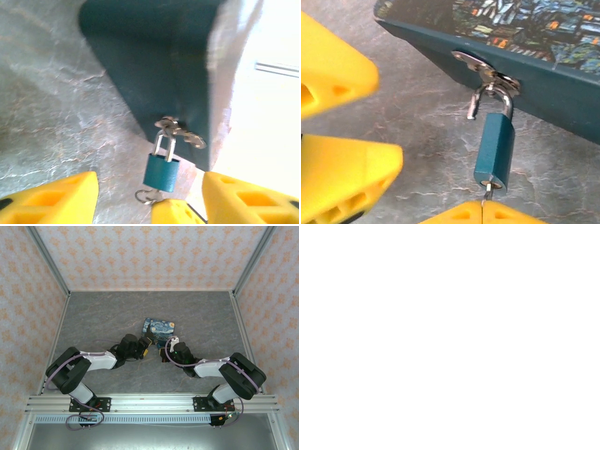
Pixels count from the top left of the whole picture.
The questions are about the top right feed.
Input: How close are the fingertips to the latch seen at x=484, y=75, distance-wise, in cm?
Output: I'd put it at 5.7 centimeters.
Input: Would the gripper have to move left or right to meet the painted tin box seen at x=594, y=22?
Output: Going by the photo, right.
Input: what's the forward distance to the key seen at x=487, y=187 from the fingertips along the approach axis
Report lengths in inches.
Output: 0.5 inches in the pointing direction.
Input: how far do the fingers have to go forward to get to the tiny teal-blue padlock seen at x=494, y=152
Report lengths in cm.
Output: Approx. 1.8 centimeters.
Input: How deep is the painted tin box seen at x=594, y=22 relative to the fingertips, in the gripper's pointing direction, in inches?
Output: The painted tin box seen at x=594, y=22: 0.4 inches.
